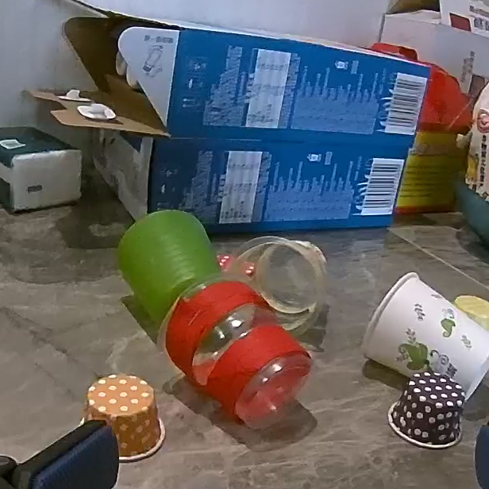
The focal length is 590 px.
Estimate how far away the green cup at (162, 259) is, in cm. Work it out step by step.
True size ~ 6.8 cm
Edges: (130, 286), (203, 227)
Size in the image = sqrt((203 - 130)**2 + (286 - 227)**2) = 94 px
Distance = focal length * true size / size in the image = 590 * 6.8 / 94 = 42.7 cm
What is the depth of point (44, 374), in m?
0.351
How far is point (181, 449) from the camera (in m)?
0.318
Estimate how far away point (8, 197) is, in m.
0.565
